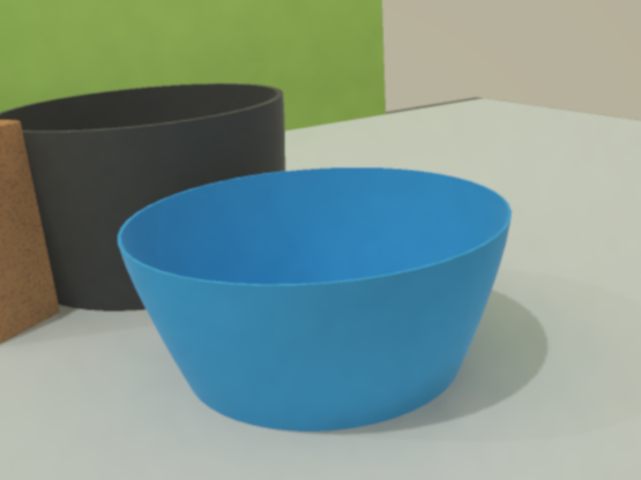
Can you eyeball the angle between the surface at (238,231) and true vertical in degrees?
Approx. 15 degrees.
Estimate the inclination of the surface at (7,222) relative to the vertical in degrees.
Approx. 0 degrees.
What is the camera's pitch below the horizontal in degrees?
Approx. 19 degrees.
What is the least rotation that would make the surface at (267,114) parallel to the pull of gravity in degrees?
Approx. 2 degrees.
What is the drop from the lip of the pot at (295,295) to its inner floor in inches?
Approx. 2.4 inches.
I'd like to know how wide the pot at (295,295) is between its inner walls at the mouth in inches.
Approx. 6.0 inches.
